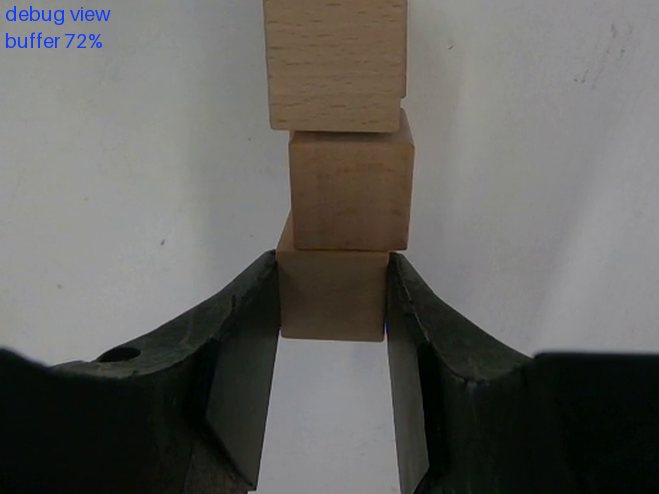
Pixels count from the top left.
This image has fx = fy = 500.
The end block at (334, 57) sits 11 cm from the camera.
